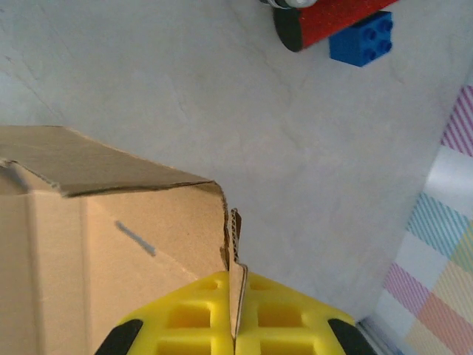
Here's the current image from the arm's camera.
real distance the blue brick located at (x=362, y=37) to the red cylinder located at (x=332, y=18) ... 0.035 m
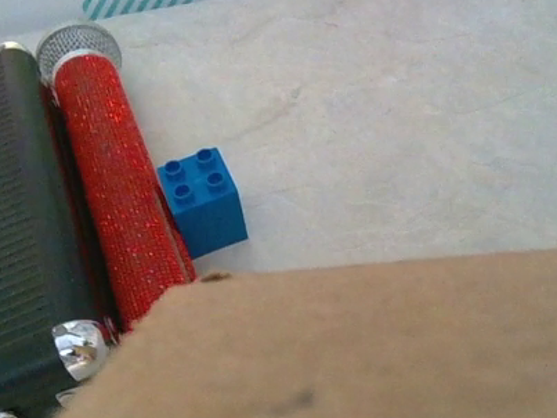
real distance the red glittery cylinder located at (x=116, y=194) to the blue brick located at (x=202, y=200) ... 0.041 m
